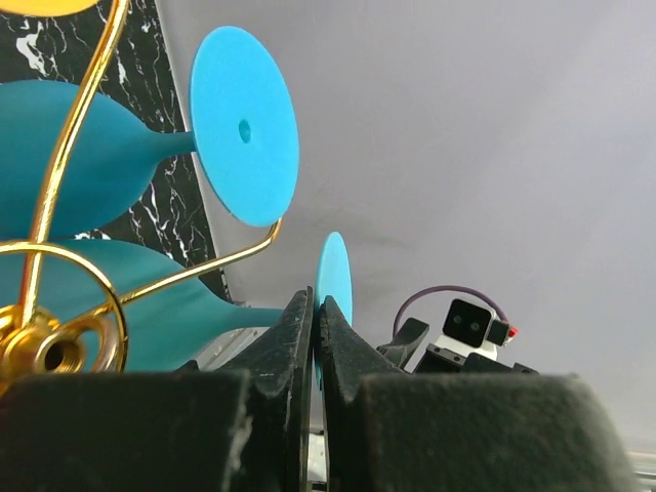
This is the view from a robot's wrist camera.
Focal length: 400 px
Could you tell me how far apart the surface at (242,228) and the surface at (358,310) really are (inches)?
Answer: My estimate is 10.1 in.
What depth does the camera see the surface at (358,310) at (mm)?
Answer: 723 mm or so.
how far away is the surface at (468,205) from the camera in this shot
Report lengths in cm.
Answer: Around 59.5 cm.
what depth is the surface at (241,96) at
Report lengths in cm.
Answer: 15.2 cm.
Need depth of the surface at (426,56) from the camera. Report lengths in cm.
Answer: Looks like 54.9 cm.
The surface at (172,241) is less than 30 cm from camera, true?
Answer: No
